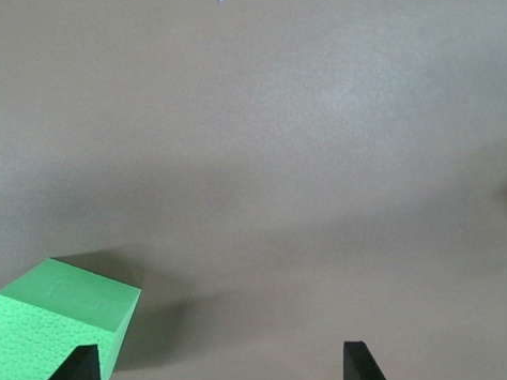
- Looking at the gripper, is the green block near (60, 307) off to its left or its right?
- Left.
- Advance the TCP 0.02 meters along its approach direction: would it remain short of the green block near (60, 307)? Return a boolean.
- true
